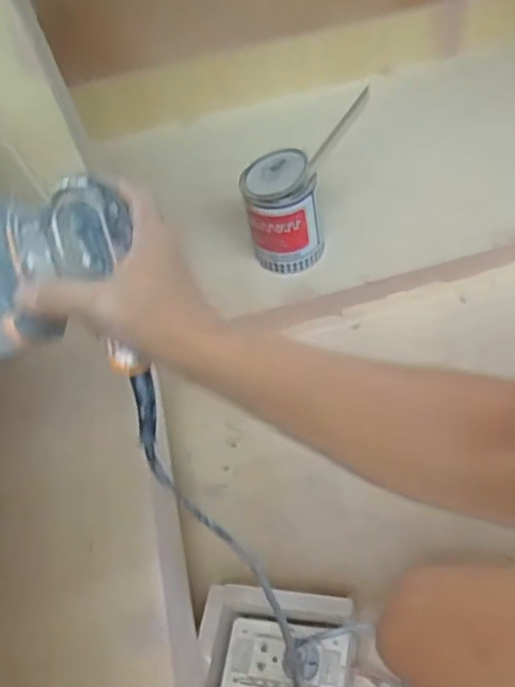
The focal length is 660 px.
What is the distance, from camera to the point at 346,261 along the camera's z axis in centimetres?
105.5

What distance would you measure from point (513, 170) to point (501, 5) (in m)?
0.35

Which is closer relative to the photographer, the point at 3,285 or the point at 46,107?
the point at 3,285

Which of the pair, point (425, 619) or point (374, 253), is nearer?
point (425, 619)

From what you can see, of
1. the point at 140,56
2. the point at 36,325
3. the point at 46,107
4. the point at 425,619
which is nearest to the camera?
the point at 36,325

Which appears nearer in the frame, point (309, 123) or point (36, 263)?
point (36, 263)

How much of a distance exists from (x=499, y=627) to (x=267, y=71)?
105.8 centimetres

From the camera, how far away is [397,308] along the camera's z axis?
3.150 ft

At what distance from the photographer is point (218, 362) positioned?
15.24 inches

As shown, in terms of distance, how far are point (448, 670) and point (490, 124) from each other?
2.783 feet

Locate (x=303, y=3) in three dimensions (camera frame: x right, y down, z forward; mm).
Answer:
(108, -767, 1501)

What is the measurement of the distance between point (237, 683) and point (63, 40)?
1.08m

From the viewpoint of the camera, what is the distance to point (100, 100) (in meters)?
1.30

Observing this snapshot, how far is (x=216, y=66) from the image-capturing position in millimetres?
1222

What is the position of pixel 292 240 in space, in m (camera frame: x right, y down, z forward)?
(0.051, -0.141, 0.908)

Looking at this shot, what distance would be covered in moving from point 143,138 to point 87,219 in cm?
92.1

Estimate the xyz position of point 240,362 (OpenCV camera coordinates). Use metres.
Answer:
(-0.009, 0.011, 0.385)

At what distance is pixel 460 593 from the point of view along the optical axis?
52.2 centimetres

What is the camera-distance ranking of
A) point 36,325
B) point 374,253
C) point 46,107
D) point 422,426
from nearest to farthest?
point 422,426 → point 36,325 → point 46,107 → point 374,253

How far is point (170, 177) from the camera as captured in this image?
1.29m

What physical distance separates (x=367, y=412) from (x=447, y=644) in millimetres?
250

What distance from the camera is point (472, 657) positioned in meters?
0.49

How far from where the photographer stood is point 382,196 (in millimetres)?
1044
